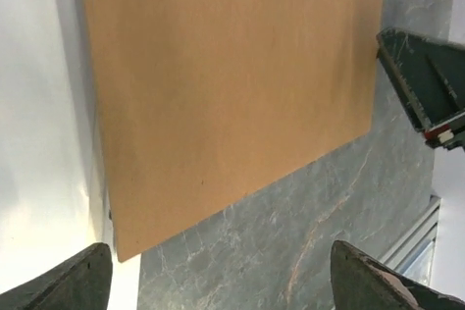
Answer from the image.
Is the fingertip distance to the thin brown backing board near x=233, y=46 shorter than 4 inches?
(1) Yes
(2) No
(2) No
